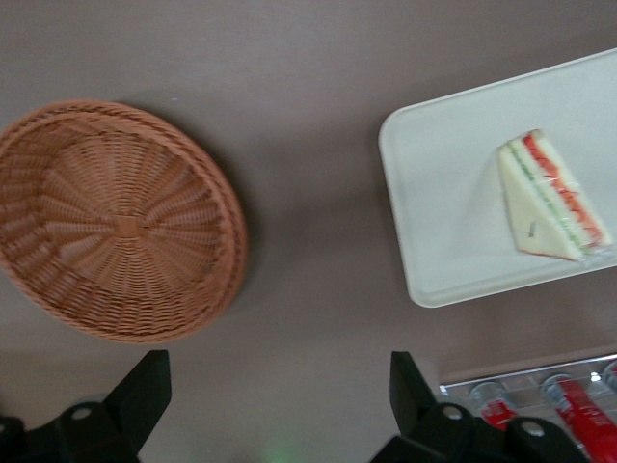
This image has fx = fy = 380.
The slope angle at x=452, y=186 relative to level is 0°.
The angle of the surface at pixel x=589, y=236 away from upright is 58°.
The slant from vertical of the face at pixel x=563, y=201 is 38°.
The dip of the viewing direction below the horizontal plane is 67°.
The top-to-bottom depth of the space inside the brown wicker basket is 5.1cm.
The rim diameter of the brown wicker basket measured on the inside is 26.8cm.
